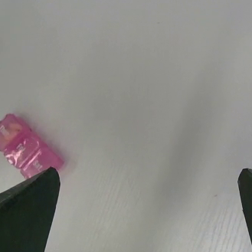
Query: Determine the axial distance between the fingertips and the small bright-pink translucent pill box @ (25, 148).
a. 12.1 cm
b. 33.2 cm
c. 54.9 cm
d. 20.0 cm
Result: a
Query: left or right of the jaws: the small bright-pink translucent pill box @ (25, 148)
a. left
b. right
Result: a
